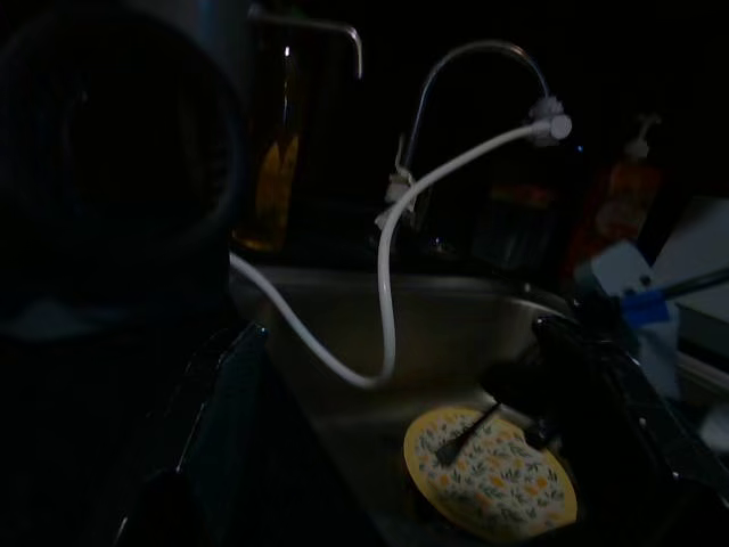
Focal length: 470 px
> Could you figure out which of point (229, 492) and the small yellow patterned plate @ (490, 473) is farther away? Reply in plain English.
The small yellow patterned plate @ (490, 473) sits farther back.
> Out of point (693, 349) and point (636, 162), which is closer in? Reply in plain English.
Point (693, 349) is closer.
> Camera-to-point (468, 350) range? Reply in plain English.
That's 690 millimetres.
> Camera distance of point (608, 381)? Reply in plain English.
Maybe 76 millimetres.
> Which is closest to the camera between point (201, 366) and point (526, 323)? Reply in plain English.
Point (201, 366), by the look of it.
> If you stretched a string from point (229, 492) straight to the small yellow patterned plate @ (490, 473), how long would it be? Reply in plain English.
Straight line: 564 millimetres.
